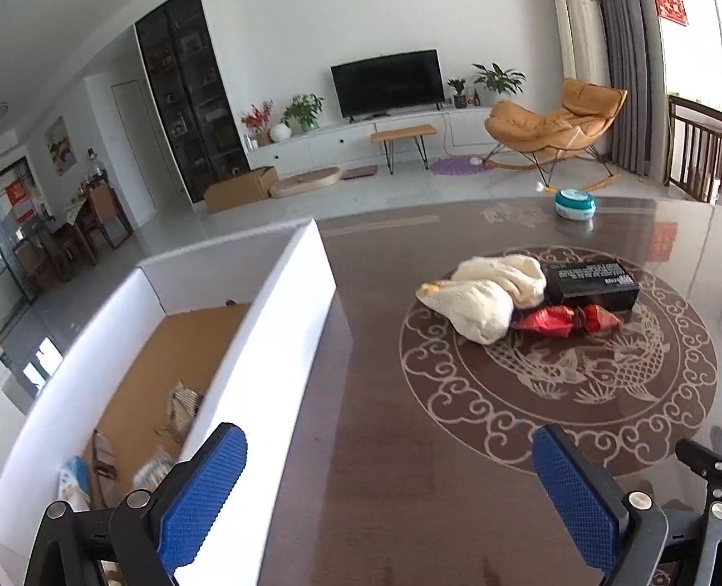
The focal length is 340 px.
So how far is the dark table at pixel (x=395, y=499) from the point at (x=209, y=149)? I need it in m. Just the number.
3.506
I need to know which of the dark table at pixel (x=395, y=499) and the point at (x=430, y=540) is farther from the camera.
dark table at pixel (x=395, y=499)
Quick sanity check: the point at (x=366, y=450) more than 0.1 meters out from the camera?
yes
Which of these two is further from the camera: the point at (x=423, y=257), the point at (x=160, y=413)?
point at (x=423, y=257)
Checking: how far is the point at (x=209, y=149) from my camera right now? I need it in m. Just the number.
2.945
